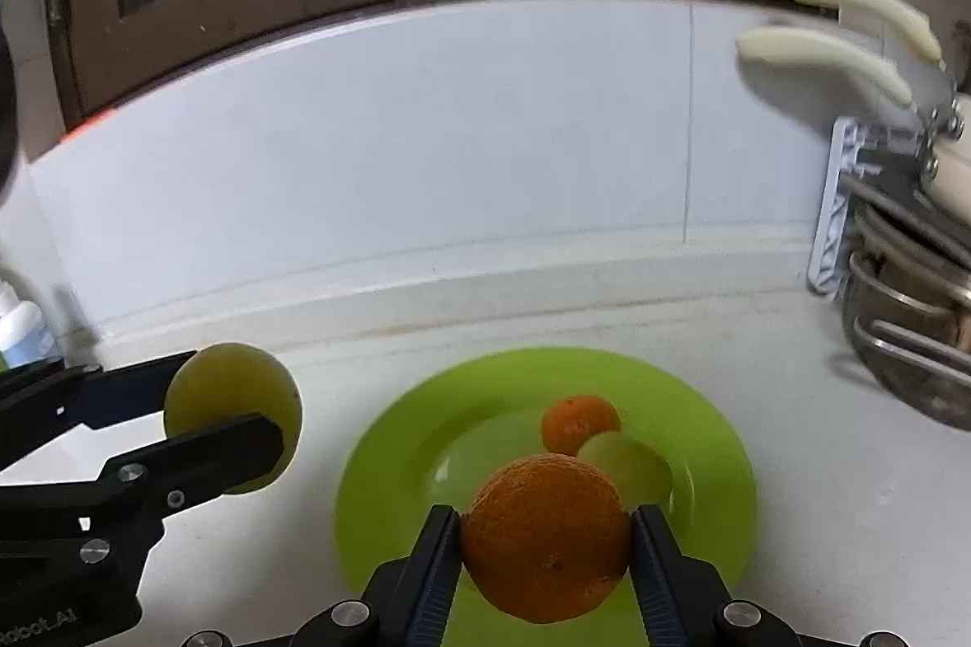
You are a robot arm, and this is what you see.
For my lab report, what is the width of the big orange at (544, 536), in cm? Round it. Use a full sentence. From the image, the width of the big orange at (544, 536) is estimated at 4 centimetres.
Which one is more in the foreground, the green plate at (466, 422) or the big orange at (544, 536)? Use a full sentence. The green plate at (466, 422) and the big orange at (544, 536) differ in depth, and the closer of them is the big orange.
